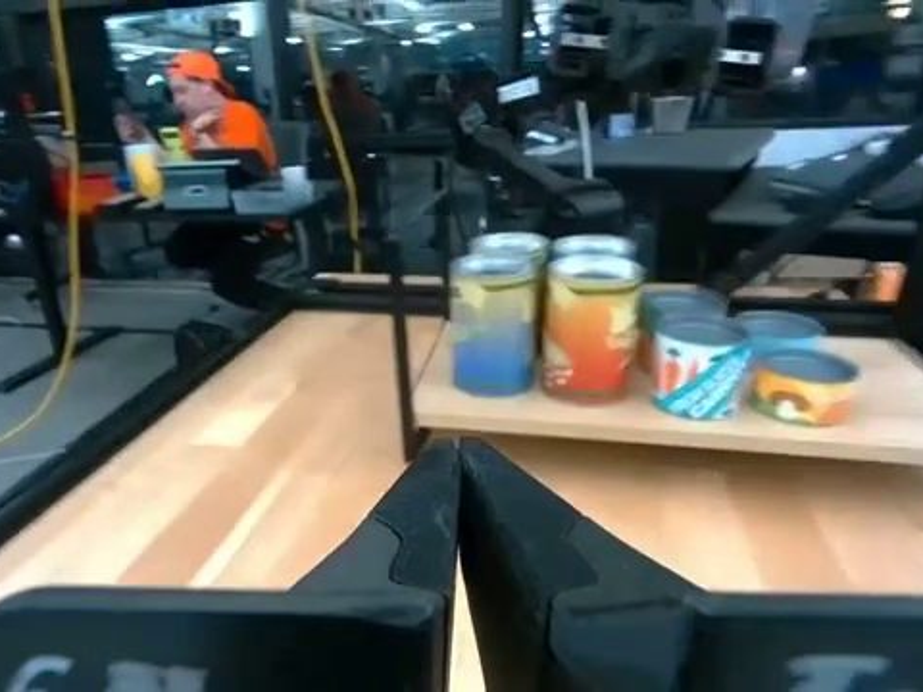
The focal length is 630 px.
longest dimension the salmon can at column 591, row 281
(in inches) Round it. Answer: 4 in
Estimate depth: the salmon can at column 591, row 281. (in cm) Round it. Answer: 44 cm
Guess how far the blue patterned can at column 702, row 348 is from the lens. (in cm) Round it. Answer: 42 cm
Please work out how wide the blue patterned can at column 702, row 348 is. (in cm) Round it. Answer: 6 cm
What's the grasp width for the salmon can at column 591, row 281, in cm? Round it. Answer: 7 cm
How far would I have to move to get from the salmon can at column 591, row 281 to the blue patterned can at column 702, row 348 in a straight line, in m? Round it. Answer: 0.09 m
